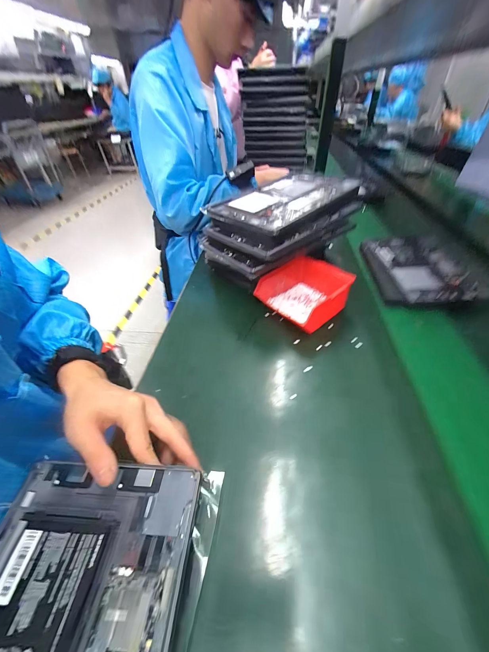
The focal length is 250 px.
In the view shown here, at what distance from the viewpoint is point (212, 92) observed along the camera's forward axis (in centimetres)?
70.9

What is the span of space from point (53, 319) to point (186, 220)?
41.6 cm

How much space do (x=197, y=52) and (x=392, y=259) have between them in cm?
80.5

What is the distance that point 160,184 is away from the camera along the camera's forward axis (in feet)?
1.947

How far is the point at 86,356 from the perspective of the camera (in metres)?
0.327

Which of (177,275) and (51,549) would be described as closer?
(51,549)

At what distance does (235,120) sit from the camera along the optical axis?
3.420ft

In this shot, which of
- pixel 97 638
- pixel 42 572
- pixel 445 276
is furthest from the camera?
pixel 445 276

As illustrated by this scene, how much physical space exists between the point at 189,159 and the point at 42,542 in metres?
0.717

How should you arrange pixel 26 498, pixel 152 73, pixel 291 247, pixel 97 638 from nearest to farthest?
pixel 97 638 < pixel 26 498 < pixel 291 247 < pixel 152 73

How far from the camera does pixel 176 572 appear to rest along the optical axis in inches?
7.56

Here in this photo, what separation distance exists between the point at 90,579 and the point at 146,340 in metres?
1.316

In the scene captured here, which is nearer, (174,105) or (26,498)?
(26,498)

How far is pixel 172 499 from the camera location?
0.224 meters

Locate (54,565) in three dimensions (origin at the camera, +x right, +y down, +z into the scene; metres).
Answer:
(-0.151, 0.192, 0.205)

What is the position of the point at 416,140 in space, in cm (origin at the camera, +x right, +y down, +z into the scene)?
(124.0, -132.8, 172.1)

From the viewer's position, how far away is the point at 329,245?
58.3 centimetres

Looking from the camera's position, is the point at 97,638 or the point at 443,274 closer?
the point at 97,638

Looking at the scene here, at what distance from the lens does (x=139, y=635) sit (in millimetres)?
173

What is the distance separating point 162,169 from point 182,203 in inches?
3.01

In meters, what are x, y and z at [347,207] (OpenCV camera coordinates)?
(0.190, -0.216, 0.443)

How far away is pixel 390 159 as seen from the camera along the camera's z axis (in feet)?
5.334

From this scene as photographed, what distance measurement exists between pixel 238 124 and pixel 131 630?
135.7 centimetres
